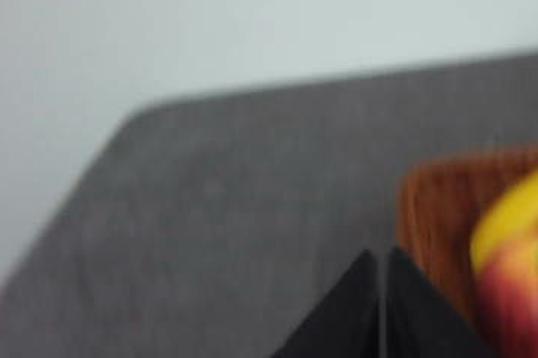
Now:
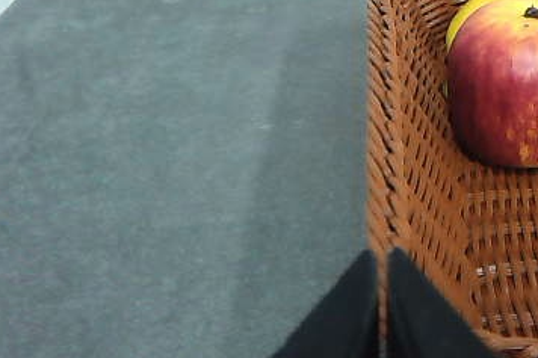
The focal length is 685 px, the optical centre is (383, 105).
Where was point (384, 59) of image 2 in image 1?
hidden
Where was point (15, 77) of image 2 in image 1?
[75, 284]
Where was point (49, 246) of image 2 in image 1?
out of view
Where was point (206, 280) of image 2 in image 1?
out of view
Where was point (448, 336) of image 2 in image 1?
on the gripper
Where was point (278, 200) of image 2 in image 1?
out of view
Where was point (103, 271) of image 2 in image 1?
out of view
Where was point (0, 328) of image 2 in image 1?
out of view
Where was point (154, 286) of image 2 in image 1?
out of view
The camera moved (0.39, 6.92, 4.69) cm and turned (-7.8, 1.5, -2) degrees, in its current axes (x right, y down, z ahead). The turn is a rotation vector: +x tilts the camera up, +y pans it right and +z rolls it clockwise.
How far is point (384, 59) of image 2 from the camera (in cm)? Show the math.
Match in image 1: hidden, so can't triangulate
Estimated depth ≈ 29.9 cm
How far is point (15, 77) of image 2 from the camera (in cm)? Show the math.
Match in image 1: (75, 284)
Lens distortion: small
Corrected for the turn = (75, 284) rotated by (7.8, -1.5, 2) degrees = (57, 178)
Parallax in y = 178 - 77 = 101 px
Pixels from centre = 178 - 105 = 73 px
Depth = (focal length · move down - pixels from centre · move ahead) / parallax = (685 · 6.92 - 73 · 4.69) / 101 = (4740.2 - 342.37) / 101 = 4397.83 / 101 = 43.5 cm
